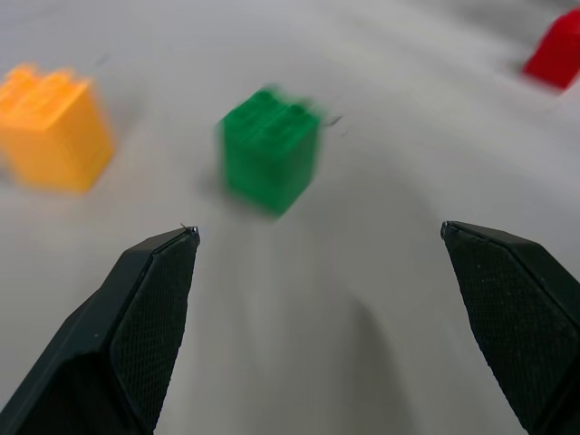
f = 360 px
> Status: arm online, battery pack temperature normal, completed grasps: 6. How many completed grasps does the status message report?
6 grasps.
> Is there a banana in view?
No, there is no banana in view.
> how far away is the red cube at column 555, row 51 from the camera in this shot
The image puts the red cube at column 555, row 51 at a depth of 8.9 inches.
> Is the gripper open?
Yes, the gripper's fingers are apart.
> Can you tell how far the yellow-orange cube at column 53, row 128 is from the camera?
The yellow-orange cube at column 53, row 128 lies at roughly 5.4 inches from the camera.
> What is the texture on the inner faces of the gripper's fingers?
They have a fine, mesh-like texture.
